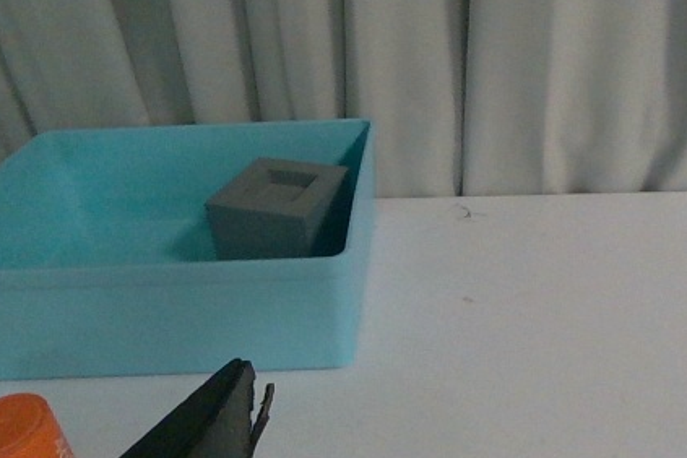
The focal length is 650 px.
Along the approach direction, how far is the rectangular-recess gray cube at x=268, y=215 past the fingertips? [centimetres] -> 35.8 centimetres
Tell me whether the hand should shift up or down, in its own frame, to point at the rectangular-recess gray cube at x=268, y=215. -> Down
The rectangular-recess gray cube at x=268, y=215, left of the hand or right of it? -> Left
